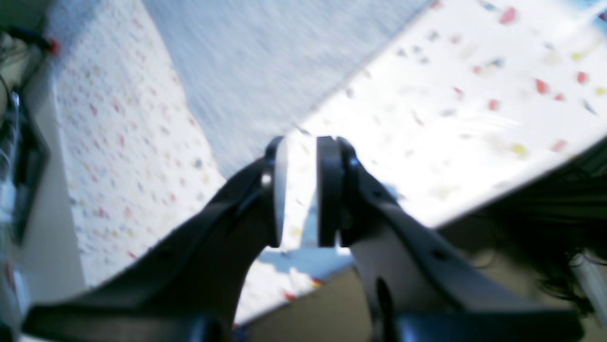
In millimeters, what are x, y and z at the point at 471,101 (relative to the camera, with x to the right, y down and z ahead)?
(114, -50, 180)

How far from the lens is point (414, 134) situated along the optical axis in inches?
7.76

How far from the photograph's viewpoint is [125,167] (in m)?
0.396

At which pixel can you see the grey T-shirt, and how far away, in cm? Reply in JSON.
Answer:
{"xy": [266, 71], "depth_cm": 27.1}

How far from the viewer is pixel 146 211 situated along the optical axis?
0.363 metres

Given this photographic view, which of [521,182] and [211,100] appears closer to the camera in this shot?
[521,182]

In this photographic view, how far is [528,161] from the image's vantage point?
16.3 centimetres

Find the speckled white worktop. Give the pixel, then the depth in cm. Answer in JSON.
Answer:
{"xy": [474, 118], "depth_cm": 17.8}

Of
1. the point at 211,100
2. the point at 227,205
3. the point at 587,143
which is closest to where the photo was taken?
the point at 227,205

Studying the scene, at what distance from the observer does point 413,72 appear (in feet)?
0.656

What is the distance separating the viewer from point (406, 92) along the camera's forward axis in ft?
0.661

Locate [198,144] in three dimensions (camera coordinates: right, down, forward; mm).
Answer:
(-136, -37, 318)

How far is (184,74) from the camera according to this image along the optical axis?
338 millimetres

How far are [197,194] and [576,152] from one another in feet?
1.115

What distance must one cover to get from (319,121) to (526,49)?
0.506 ft

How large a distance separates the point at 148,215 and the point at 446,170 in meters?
0.373

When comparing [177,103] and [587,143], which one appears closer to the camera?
[587,143]

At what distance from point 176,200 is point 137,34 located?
0.916 feet

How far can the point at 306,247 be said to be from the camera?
23.8 centimetres
